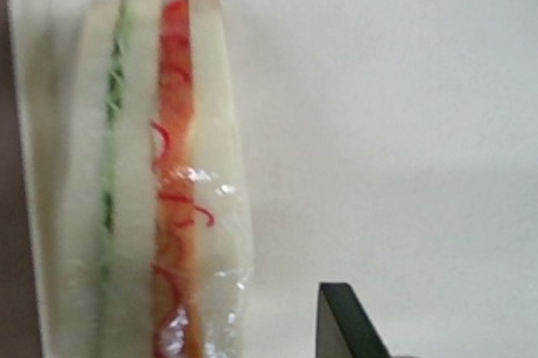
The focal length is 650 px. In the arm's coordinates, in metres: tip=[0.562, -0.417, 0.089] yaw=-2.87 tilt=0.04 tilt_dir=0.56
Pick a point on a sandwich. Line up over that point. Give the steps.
Sandwich: at (151, 228)
Going straight down, the gripper lands at: (132, 291)
Offset right in the picture ≈ 0.004 m
Offset up in the picture ≈ 0.015 m
Picture right, in the arm's axes = (cos(yaw), sin(yaw)) = (cos(-2.87), sin(-2.87)) = (-0.963, -0.268)
Picture up, in the arm's axes = (-sin(yaw), cos(yaw)) = (0.268, -0.963)
Move = offset right · picture right + offset up · picture up = 0.004 · (-0.963, -0.268) + 0.015 · (0.268, -0.963) = (0.000, -0.016) m
Goal = tip + move = (0.562, -0.417) + (0.000, -0.016) = (0.562, -0.433) m
Distance to move = √(0.000² + (-0.016)²) = 0.016 m
Lined up before moving (within 0.02 m)? 0.016 < 0.02, so yes
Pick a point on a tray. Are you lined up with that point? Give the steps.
Tray: at (477, 144)
Going straight down, the gripper lands at: (132, 291)
Offset right in the picture ≈ 0.122 m
Offset up in the picture ≈ 0.014 m
Picture right, in the arm's axes = (cos(yaw), sin(yaw)) = (cos(-2.87), sin(-2.87)) = (-0.963, -0.268)
Picture up, in the arm's axes = (-sin(yaw), cos(yaw)) = (0.268, -0.963)
Move = offset right · picture right + offset up · picture up = 0.122 · (-0.963, -0.268) + 0.014 · (0.268, -0.963) = (-0.114, -0.046) m
Goal = tip + move = (0.562, -0.417) + (-0.114, -0.046) = (0.448, -0.463) m
Distance to move = √((-0.114)² + (-0.046)²) = 0.123 m
Lined up (within 0.02 m)? 0.123 ≥ 0.02, so no
